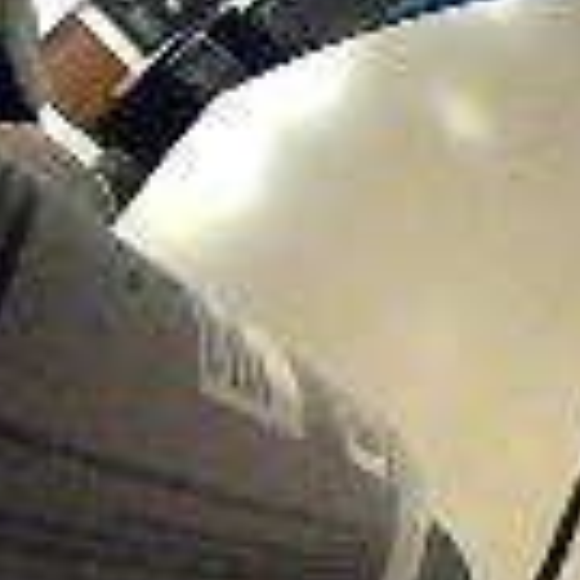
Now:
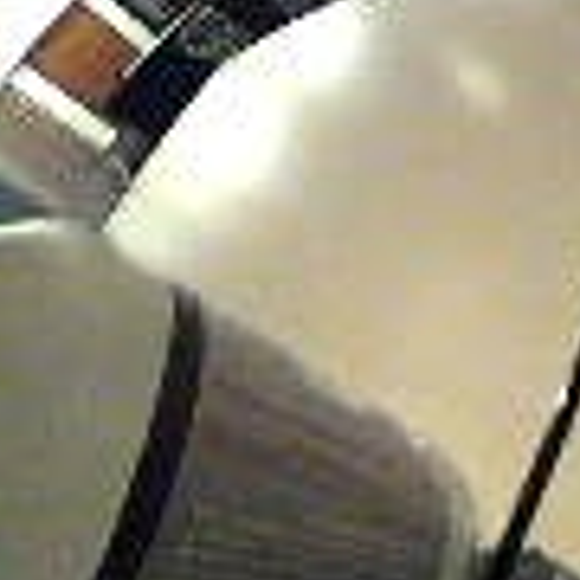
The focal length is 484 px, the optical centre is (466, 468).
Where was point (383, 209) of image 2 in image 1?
[365, 281]
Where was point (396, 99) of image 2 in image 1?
[379, 164]
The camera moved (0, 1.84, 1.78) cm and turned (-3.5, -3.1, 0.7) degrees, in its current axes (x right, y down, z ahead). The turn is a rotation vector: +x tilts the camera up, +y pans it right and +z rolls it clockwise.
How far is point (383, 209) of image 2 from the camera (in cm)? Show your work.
Same point in image 1: (365, 281)
Lens distortion: too large to triangulate
Estimated depth: about 24.3 cm
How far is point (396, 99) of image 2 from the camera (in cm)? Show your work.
Same point in image 1: (379, 164)
Lens distortion: too large to triangulate
Estimated depth: about 28.8 cm
